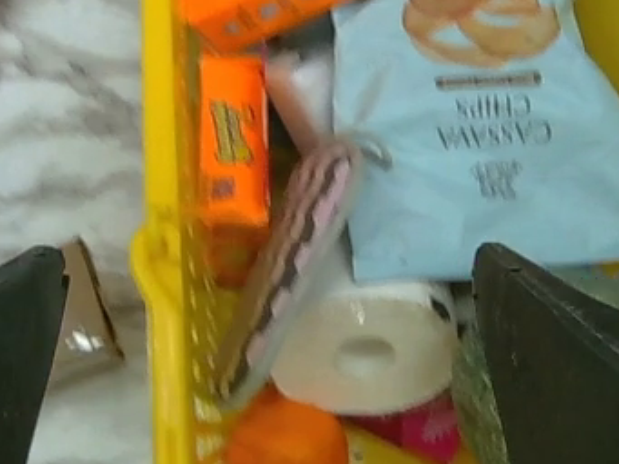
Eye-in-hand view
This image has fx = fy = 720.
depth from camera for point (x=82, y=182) Approx. 53.0 cm.
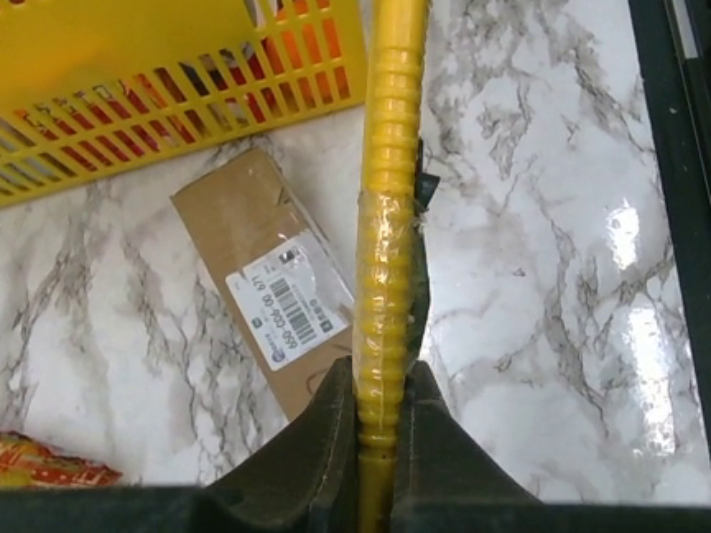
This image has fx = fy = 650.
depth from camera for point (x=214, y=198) Approx. 45.3 cm.
